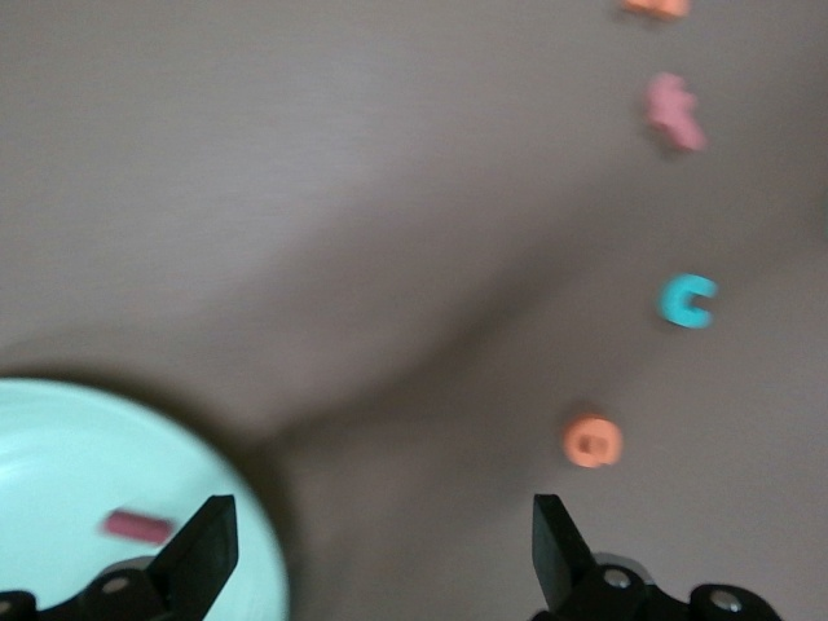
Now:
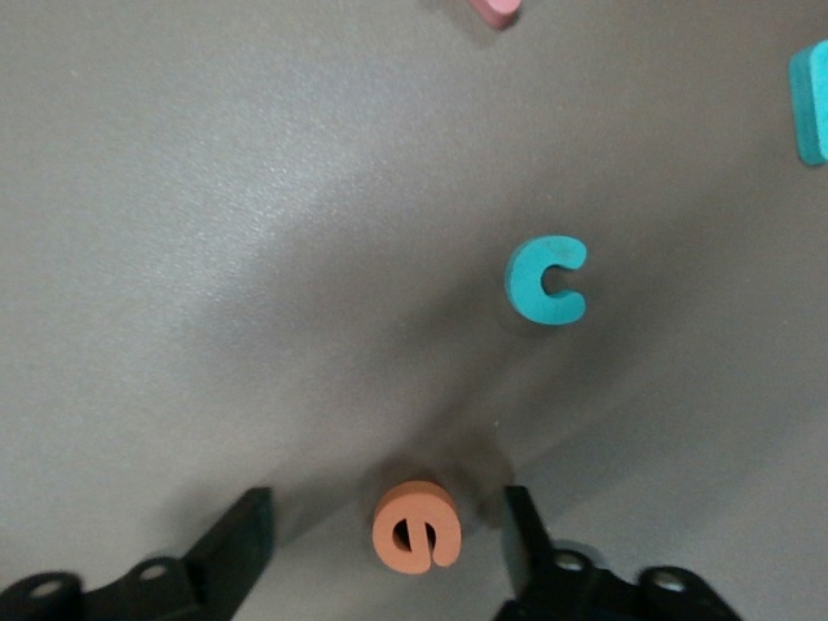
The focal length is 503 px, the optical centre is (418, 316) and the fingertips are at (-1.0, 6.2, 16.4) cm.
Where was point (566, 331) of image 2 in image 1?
[690, 331]
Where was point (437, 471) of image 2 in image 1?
[606, 409]
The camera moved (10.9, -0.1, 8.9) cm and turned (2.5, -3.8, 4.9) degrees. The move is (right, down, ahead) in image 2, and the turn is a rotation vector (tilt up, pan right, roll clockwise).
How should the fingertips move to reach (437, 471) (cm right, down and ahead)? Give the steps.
Same point in image 1: (606, 409)
Lens distortion: small
Corrected for the turn = (606, 409) rotated by (-2.5, 3.8, -4.9) degrees = (655, 416)
Shift in x = 655 - 437 = 218 px
Pixels from centre = 655 - 418 = 237 px
Depth = (focal length * move right - pixels from centre * move ahead) / shift = (503 * 10.9 - 237 * 8.9) / 218 = (5482.7 - 2109.3) / 218 = 3373.4 / 218 = 15.5 cm
Right of the camera = (x - centre x) * depth / focal length = (437 - 418) * 15.5 / 503 = 0.6 cm
Down from the camera = (y - centre y) * depth / focal length = (471 - 316) * 15.5 / 503 = 4.8 cm
Offset = (right, down, depth) - fingertips = (0.6, 4.8, 15.5) - (-1.0, 6.2, 16.4) = (1.6, -1.4, -0.9) cm
Would the fingertips close on that exact spot? maybe
